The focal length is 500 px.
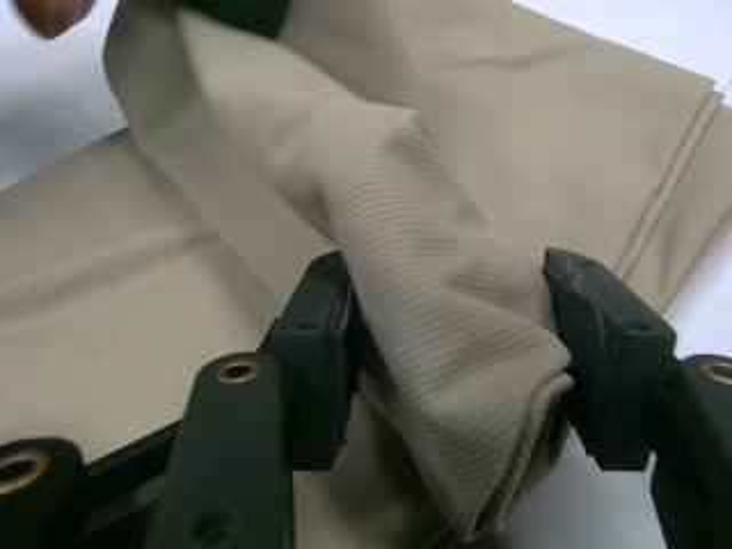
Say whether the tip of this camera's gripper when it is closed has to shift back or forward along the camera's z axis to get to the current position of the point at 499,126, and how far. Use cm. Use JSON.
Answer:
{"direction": "forward", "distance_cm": 4.2}

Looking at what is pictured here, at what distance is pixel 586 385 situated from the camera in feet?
0.245

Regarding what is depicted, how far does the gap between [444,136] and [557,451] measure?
104 mm

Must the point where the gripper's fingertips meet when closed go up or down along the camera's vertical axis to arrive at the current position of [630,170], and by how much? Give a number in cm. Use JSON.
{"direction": "up", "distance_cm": 3.5}

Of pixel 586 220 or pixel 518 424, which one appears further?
pixel 586 220

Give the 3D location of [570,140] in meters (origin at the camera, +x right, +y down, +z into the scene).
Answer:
(0.061, -0.040, 0.142)

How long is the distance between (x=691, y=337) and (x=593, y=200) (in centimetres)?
4.1

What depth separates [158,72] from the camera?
13.8 centimetres

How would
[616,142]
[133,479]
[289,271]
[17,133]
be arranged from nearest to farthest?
[133,479], [289,271], [616,142], [17,133]

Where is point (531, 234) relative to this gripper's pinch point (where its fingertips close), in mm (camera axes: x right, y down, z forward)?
(23, -17, 12)

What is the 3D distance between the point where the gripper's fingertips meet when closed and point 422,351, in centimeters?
3.7

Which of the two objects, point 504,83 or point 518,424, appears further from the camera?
point 504,83

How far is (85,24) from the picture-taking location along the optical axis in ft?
0.800

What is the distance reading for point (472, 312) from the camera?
0.077 metres

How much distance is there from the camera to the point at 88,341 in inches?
4.58

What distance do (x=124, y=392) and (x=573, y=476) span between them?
0.311ft

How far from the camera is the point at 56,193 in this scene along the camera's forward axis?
0.524 ft

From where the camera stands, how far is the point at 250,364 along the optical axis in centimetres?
7.1

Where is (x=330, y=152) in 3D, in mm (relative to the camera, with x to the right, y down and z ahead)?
(-6, -23, 93)

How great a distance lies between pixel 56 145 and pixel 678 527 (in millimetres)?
217

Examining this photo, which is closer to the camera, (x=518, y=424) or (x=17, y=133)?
(x=518, y=424)

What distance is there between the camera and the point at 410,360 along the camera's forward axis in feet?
0.251

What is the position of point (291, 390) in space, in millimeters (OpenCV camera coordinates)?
(-10, 16, 72)

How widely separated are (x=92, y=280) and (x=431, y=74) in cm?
12.2

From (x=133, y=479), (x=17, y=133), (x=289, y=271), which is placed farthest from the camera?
(x=17, y=133)

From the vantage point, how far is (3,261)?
0.457ft

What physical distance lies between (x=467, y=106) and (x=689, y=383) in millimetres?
122
